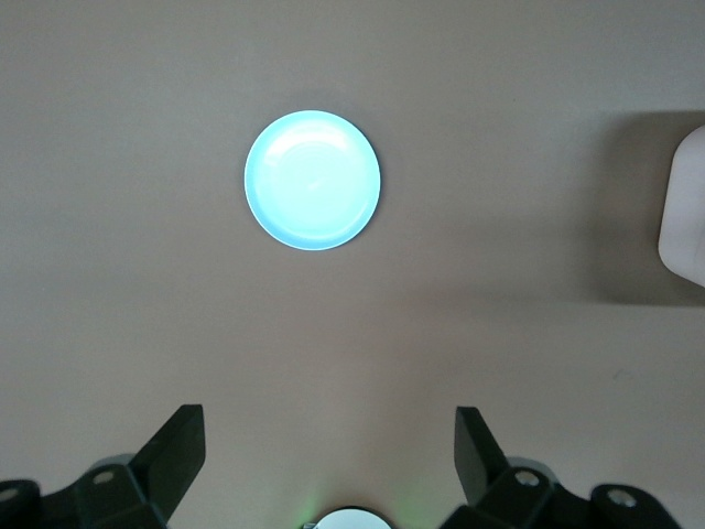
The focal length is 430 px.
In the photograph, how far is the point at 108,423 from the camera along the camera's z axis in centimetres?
70.9

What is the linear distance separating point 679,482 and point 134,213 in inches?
36.04

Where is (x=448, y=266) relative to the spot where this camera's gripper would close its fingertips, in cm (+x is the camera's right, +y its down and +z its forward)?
(14.1, -6.7, 43.9)

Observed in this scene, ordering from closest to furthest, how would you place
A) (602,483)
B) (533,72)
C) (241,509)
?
(533,72) < (602,483) < (241,509)

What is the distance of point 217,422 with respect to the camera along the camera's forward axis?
69.2 centimetres

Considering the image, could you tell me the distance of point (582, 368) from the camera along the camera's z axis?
2.040 feet

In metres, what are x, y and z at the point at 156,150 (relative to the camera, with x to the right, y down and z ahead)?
(-0.280, -0.167, 0.597)

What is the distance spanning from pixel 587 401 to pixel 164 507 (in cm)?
66.0

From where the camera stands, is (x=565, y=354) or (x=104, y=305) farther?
(x=104, y=305)

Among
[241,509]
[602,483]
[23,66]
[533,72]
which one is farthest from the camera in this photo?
[241,509]

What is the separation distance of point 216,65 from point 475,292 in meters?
0.471

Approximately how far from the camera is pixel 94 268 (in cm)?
64.6

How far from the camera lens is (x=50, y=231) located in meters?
0.638

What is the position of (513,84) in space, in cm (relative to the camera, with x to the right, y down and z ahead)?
(20.2, -23.6, 54.2)

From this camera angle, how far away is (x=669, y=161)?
0.548 metres

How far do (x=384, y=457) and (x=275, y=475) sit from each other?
186 millimetres

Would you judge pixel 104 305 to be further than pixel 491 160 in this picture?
Yes

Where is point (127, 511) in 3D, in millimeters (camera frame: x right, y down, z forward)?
(-46, 49, 86)

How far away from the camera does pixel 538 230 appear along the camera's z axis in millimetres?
582

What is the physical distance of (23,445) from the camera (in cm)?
73.2

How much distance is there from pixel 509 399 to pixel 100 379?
65.0 centimetres

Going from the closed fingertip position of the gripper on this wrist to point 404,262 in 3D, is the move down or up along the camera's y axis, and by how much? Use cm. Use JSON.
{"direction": "up", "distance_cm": 7.1}

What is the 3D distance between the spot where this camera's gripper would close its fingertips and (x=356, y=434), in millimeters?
550

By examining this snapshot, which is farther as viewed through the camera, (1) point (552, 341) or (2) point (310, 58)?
(1) point (552, 341)

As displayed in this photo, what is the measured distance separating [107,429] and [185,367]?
0.191m

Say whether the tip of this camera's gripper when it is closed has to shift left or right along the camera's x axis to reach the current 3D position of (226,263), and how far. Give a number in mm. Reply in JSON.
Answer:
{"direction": "left", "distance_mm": 180}

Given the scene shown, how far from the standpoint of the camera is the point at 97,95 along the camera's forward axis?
0.586 meters
